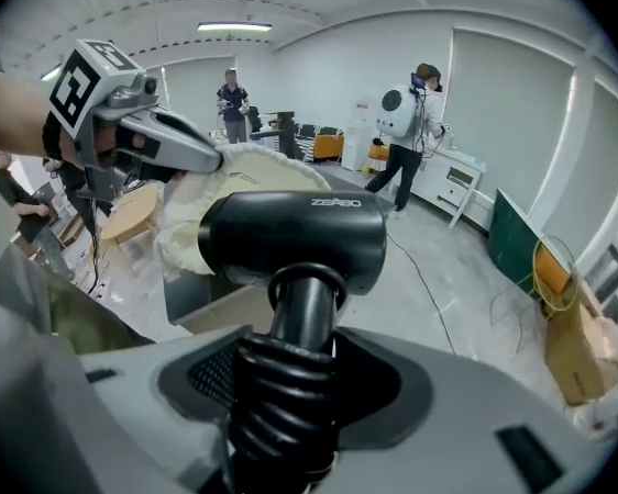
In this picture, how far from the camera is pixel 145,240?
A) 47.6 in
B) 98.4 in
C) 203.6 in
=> A)
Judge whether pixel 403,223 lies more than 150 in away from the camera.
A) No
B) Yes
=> A)
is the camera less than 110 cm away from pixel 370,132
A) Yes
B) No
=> B)
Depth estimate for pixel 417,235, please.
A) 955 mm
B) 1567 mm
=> B)
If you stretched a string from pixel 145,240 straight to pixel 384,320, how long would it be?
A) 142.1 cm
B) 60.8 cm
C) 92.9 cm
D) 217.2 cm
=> D)
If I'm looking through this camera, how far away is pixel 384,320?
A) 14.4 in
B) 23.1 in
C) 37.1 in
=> C)
